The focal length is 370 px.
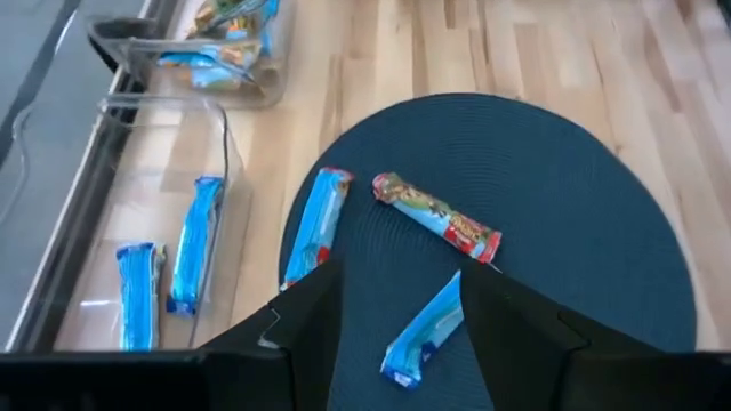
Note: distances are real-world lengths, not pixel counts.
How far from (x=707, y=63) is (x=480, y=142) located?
1.024 ft

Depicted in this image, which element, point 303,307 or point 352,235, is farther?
point 352,235

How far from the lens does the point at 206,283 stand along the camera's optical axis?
1.070 ft

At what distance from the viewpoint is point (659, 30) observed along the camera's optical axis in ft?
1.530

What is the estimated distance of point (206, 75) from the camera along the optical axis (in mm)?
414

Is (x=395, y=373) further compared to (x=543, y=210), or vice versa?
(x=543, y=210)

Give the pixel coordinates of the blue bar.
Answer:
[316, 226]

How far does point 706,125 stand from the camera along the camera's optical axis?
0.409 meters

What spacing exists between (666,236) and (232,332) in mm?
425

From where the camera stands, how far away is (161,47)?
0.410m

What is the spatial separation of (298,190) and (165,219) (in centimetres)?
13.5

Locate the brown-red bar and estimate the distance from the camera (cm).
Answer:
(436, 217), 34.1 cm

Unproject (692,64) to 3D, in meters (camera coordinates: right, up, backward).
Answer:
(0.392, 0.175, -0.444)

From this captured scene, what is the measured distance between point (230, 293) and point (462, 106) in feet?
1.018

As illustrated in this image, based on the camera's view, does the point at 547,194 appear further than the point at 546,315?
Yes

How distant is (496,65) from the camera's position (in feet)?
1.455

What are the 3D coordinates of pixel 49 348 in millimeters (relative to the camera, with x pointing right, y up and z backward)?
(-275, -121, -316)

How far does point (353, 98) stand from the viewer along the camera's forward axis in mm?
425

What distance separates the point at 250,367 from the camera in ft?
0.144
